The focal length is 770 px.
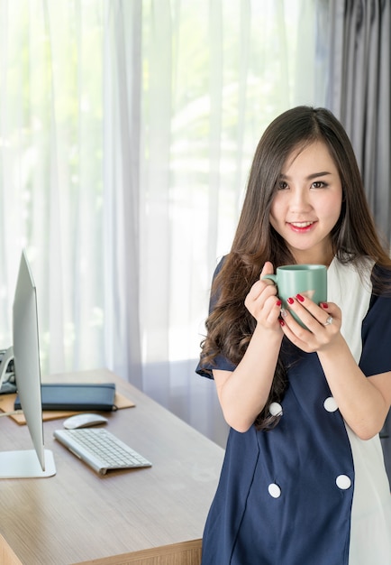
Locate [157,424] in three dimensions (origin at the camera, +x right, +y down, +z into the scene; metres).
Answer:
(-0.11, 0.39, 2.12)

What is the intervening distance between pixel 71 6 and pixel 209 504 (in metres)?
1.87

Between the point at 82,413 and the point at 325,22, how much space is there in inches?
80.6

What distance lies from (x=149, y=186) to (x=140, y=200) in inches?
2.6

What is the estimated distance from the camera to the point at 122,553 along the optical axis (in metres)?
1.42

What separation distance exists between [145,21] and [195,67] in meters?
0.27

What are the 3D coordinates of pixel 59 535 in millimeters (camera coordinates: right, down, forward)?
(-263, 490, 1488)

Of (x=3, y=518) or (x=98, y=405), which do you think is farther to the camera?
(x=98, y=405)

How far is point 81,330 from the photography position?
2.93 m

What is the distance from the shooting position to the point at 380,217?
3.42 m

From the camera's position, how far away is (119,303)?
9.73ft

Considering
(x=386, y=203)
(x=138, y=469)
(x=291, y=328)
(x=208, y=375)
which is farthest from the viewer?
(x=386, y=203)

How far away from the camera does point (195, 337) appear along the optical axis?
316 cm

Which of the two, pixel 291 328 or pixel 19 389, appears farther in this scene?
pixel 19 389

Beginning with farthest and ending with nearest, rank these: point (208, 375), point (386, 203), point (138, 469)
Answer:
point (386, 203), point (138, 469), point (208, 375)

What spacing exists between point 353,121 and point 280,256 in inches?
78.8

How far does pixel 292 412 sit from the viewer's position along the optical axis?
4.47 ft

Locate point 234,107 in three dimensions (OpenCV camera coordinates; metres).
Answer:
(0.16, -0.72, 3.15)

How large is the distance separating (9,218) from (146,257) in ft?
1.83

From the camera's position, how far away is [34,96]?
2.72 metres

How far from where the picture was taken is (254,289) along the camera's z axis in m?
1.25

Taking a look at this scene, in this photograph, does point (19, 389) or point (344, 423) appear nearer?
point (344, 423)

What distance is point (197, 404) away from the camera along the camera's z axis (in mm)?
3236
